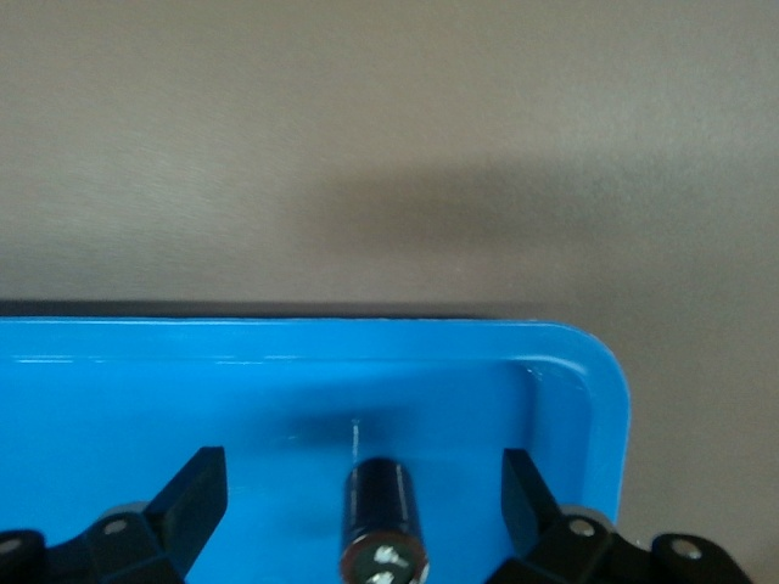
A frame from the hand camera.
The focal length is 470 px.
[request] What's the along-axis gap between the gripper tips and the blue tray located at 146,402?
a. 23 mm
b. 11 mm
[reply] a
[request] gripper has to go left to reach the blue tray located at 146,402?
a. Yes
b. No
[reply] a
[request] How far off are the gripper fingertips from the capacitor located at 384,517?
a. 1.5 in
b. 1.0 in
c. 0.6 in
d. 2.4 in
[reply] c
